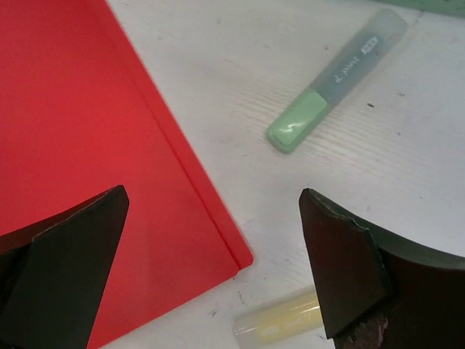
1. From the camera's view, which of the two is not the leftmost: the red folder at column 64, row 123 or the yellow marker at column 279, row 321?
The yellow marker
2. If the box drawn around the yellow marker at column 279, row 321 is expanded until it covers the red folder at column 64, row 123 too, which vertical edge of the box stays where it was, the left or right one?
Right
